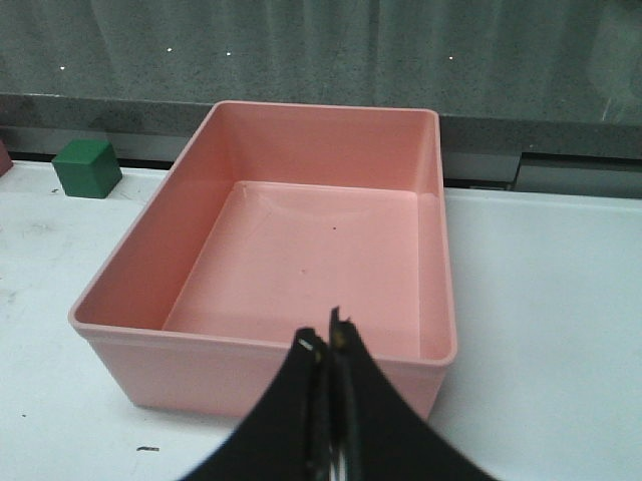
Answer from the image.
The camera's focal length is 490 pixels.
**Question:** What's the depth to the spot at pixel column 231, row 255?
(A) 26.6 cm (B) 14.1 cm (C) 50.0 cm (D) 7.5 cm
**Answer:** (C)

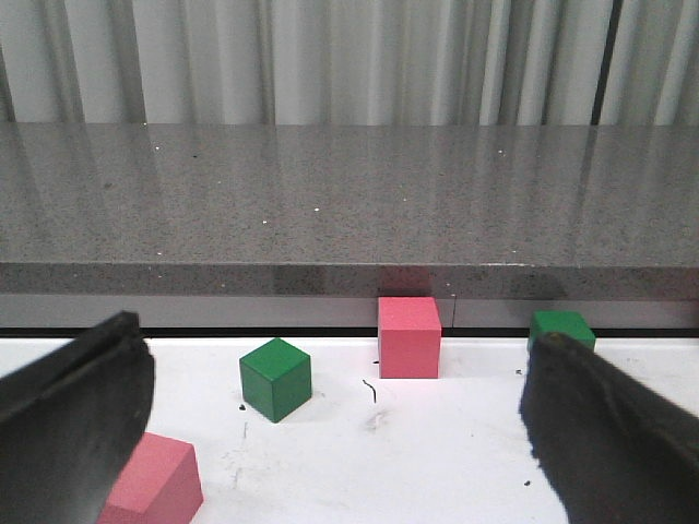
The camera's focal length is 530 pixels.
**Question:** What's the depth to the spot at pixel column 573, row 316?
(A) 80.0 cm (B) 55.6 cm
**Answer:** (B)

